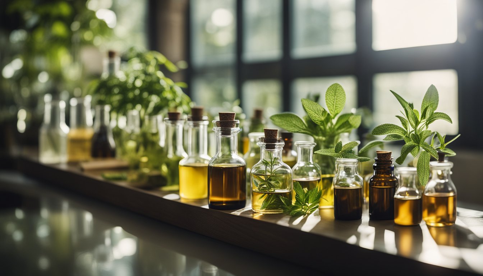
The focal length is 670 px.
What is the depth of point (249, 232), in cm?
79.9
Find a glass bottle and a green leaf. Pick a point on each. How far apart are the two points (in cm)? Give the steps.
Glass bottle: at (226, 167), depth ≈ 83.8 cm
Green leaf: at (290, 123), depth ≈ 88.1 cm
Gap in the image plane ≈ 10.0 cm
Depth gap = 88.1 - 83.8 = 4.3 cm
Total distance = √(gap in the image plane² + depth gap²) = √(10.0² + 4.3²) = 10.9 cm
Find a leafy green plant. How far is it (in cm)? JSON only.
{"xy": [415, 131], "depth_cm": 79.9}
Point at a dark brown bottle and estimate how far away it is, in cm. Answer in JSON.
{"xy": [382, 187], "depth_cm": 80.7}
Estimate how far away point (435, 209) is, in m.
0.788
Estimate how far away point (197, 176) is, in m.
0.910
